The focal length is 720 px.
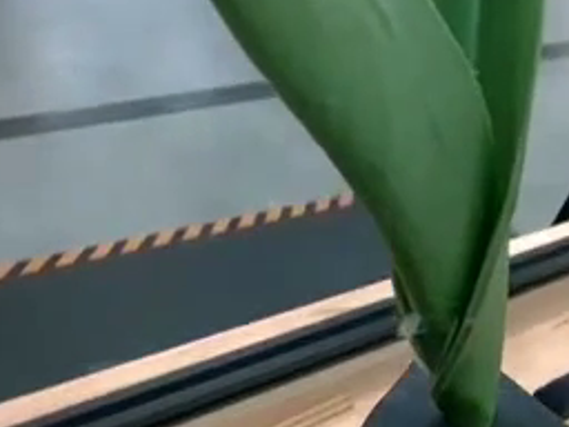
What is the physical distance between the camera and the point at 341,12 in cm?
7.1

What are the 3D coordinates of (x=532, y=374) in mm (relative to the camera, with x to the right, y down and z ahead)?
(151, 98, 417)

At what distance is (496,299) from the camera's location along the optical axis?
0.080 meters

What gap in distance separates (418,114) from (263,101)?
1.940 m

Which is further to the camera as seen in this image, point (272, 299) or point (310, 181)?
point (310, 181)

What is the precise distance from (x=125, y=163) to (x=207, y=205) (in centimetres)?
22.2

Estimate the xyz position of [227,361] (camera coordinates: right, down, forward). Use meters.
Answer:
(-0.028, 0.077, 0.377)

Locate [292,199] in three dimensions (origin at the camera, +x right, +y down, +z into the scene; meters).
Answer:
(0.025, -0.032, 1.734)

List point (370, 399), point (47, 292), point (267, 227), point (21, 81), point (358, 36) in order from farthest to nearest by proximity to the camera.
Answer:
point (21, 81), point (267, 227), point (47, 292), point (370, 399), point (358, 36)

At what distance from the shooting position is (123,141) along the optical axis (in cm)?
180.3

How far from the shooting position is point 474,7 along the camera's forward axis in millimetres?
78

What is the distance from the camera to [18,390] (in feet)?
4.140

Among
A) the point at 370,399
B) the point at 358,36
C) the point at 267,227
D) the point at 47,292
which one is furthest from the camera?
the point at 267,227

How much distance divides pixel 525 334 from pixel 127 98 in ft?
5.295

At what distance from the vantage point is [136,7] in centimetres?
222.8

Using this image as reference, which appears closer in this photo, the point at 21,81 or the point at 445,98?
the point at 445,98

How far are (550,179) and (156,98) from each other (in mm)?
1071

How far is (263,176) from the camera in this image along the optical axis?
1.778 m

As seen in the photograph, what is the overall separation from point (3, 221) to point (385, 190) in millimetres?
1606

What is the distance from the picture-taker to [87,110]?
1866mm

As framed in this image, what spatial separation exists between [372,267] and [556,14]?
1.597 m

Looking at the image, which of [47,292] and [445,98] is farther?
[47,292]

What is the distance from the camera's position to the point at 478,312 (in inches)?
3.08
